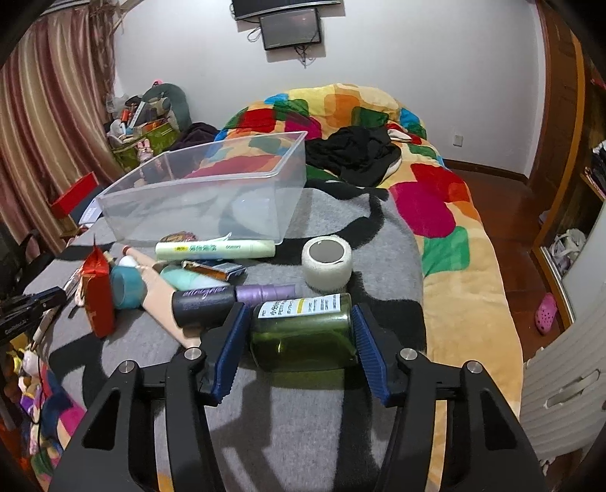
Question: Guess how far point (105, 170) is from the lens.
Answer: About 134.1 cm

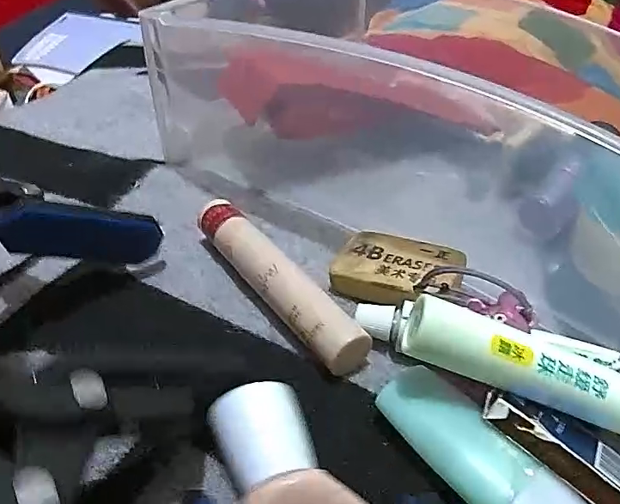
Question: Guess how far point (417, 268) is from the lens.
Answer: About 16.4 cm

